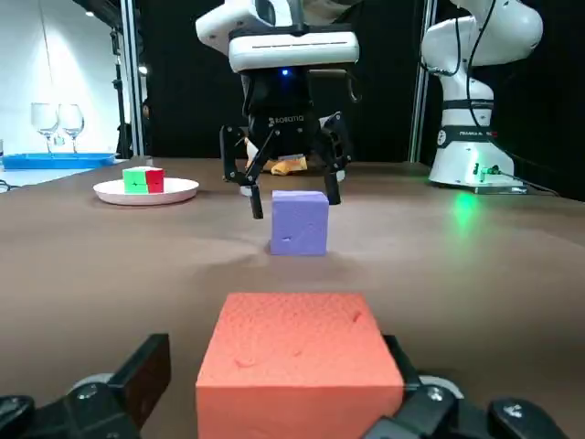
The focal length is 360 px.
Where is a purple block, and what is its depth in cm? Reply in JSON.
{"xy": [299, 210], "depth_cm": 37.1}
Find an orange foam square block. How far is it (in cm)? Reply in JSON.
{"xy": [299, 366], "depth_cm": 11.1}
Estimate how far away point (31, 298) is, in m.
0.28
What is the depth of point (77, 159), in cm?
112.5
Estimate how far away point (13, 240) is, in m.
0.41
